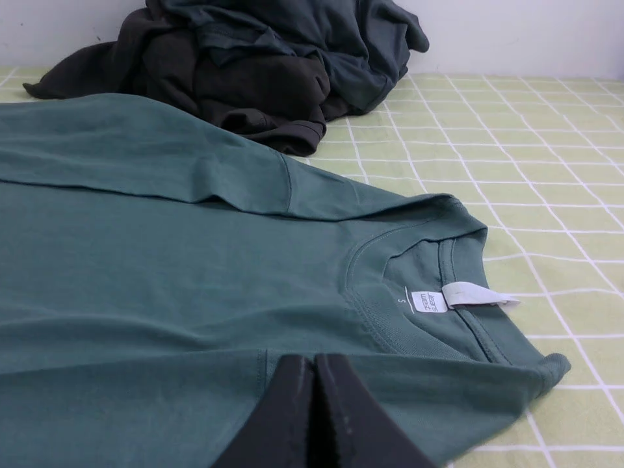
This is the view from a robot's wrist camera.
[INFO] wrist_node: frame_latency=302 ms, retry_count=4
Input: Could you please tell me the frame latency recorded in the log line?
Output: The frame latency recorded is 302 ms.
Input: The neck label seen at <481, 296> from the spot at pixel <305, 219>, distance, in cm?
Output: 14.0
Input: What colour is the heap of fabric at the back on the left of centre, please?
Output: It is dark, with black and dark blue-grey parts.
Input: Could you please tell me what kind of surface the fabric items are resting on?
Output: They are resting on a pale yellow-green surface marked with a grid of white lines.
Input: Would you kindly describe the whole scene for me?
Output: A dark green garment is spread out with some folds on a flat surface with a grid pattern, and it has small white tags on its right side. Behind it is a crumpled heap of darker fabric. The dark tips of a gripper can be seen at the bottom edge of the photo.
